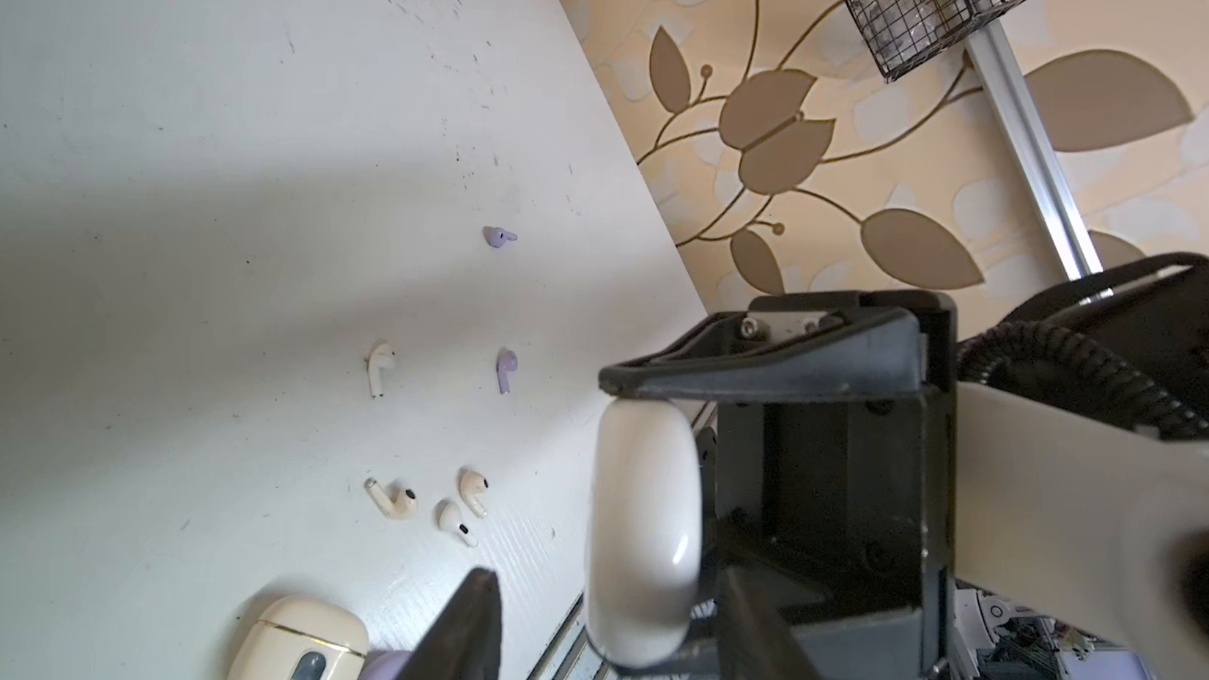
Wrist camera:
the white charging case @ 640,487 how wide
2.3 centimetres
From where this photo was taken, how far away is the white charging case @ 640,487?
9.5 centimetres
